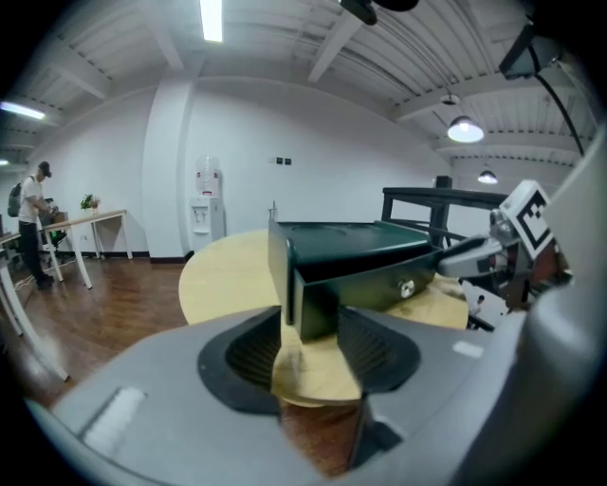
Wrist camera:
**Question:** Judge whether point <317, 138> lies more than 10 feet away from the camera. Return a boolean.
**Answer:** False

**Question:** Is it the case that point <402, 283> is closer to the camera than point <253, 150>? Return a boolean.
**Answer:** True

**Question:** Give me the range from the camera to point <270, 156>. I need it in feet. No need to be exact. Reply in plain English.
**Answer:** About 5 feet.

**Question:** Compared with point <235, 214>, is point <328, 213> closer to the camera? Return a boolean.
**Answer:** False

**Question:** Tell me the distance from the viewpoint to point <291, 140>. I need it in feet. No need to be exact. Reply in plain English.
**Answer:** 5 feet, roughly.

